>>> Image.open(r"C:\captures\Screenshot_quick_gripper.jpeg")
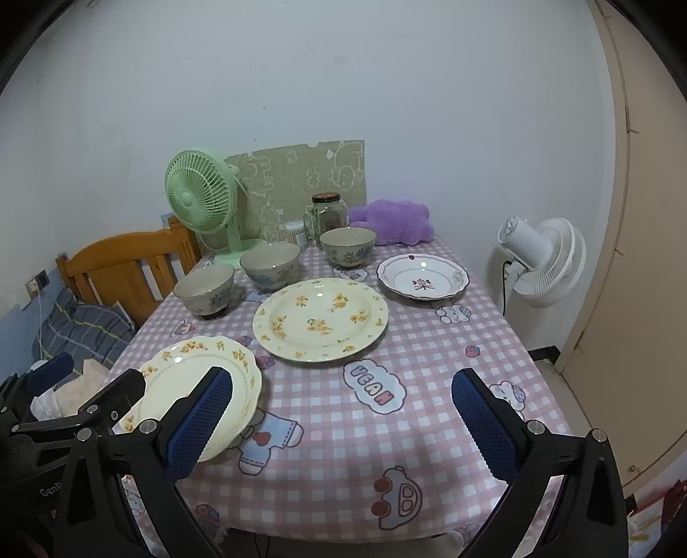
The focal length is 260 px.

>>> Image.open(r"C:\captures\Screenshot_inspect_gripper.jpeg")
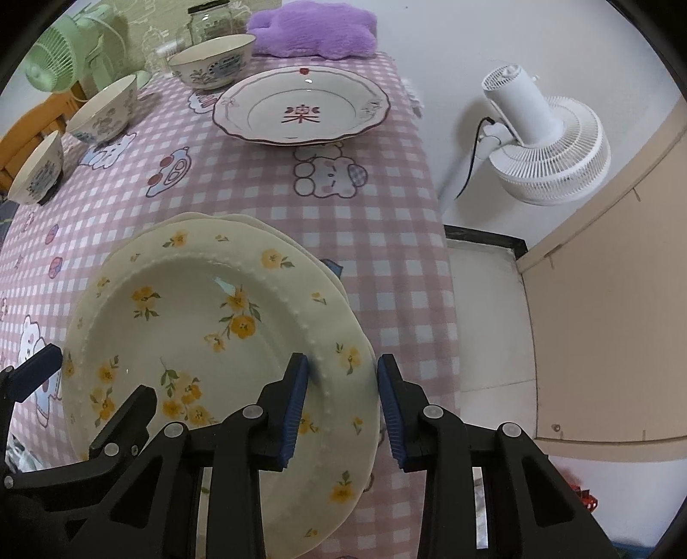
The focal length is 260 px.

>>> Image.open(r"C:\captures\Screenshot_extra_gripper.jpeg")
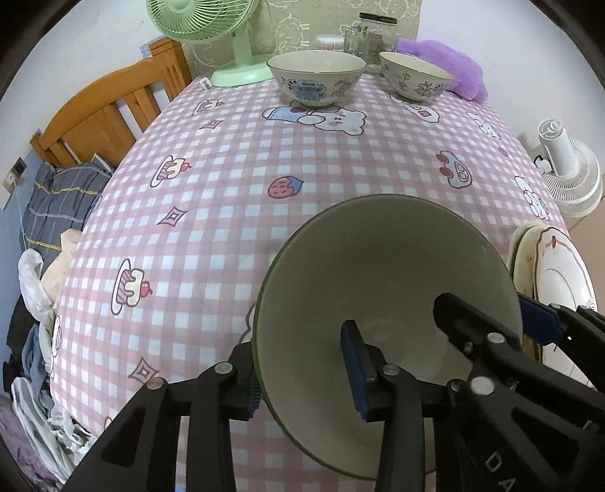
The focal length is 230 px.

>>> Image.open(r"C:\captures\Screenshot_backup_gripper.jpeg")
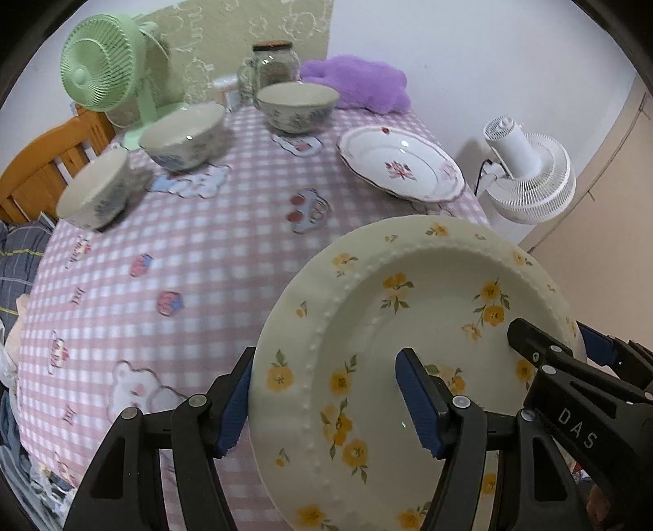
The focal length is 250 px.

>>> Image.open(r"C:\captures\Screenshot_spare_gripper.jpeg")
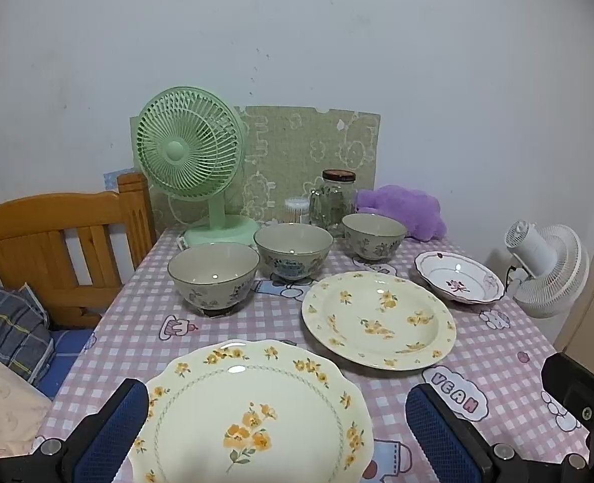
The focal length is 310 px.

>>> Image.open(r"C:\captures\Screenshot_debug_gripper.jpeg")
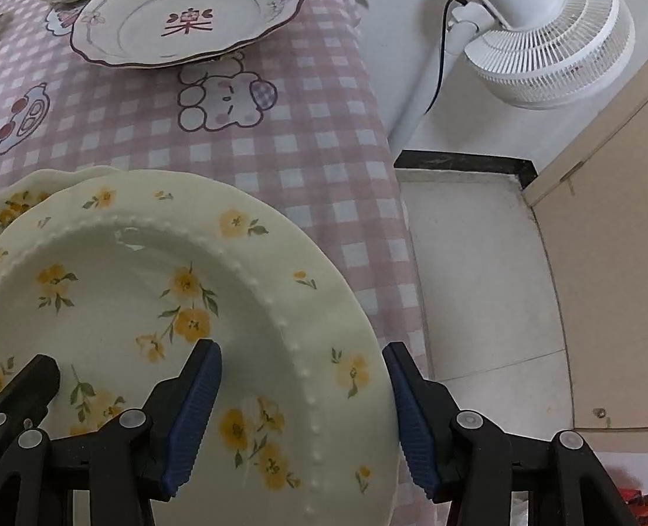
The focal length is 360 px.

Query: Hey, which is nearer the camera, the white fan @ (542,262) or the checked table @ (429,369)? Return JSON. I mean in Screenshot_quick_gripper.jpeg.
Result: {"value": "checked table"}
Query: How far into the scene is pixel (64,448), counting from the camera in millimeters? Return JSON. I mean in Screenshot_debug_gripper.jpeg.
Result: {"value_mm": 59}
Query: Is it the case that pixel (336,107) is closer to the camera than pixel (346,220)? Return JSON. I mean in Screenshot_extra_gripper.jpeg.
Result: {"value": false}
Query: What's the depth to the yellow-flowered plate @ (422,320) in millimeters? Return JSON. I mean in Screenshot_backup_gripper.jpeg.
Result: {"value_mm": 130}
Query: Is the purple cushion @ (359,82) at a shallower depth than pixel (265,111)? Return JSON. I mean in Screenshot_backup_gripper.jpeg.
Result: {"value": false}
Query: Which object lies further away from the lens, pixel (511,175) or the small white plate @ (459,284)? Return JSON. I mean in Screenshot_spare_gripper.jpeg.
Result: {"value": "pixel (511,175)"}
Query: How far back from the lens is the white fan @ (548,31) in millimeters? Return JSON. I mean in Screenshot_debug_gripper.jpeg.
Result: {"value_mm": 327}
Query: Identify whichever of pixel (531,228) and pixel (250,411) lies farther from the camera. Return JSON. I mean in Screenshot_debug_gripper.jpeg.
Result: {"value": "pixel (531,228)"}
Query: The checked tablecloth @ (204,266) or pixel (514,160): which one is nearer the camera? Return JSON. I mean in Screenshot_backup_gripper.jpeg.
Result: {"value": "checked tablecloth @ (204,266)"}
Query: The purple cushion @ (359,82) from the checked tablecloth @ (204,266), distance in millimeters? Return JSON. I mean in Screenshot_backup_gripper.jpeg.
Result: {"value_mm": 424}
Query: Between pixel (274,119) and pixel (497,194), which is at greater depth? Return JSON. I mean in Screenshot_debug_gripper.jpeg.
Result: {"value": "pixel (497,194)"}
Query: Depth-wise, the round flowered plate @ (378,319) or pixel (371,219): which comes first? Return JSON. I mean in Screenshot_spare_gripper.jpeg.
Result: {"value": "round flowered plate @ (378,319)"}
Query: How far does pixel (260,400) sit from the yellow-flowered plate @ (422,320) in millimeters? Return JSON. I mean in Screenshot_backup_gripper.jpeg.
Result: {"value_mm": 92}
